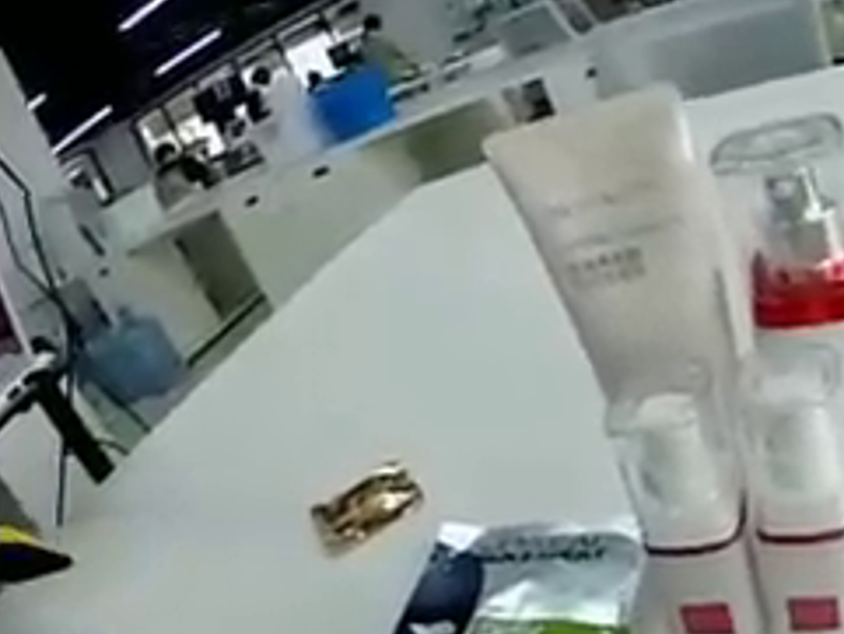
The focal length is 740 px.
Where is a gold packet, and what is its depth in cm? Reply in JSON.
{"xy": [390, 488], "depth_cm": 43.8}
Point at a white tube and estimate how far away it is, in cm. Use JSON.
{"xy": [607, 183], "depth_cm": 19.3}
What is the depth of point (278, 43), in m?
4.99
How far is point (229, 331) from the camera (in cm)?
373.6
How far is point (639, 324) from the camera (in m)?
0.21
